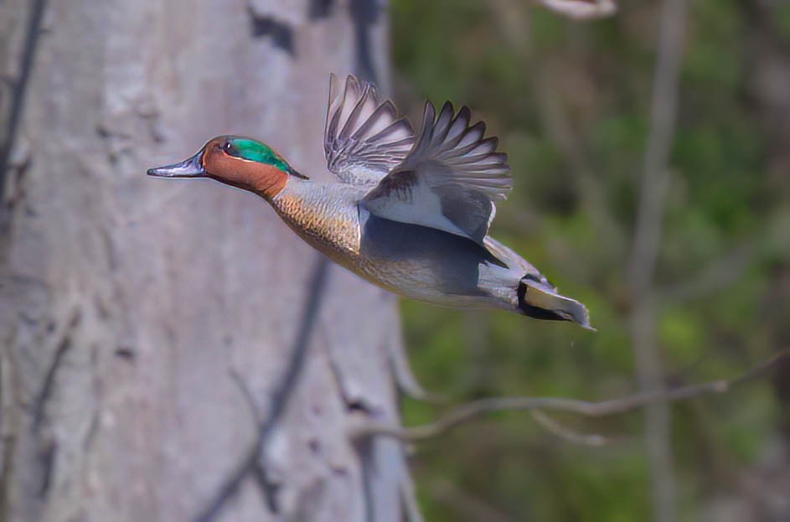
Compute the depth of pixel (345,139) in camera coordinates. [mm] Just the number.

1341

Depth to pixel (241,176), please. [mm] Just the number.

1190

distance from pixel (345,139) to the duck located at (395,202) (mm)? Just the number.

186

What's the camera depth reading for the duck (mm)? Just the number.

1169

Work out how far pixel (323,196) is from the camera's viewpoint. [mm] Just the number.

1201

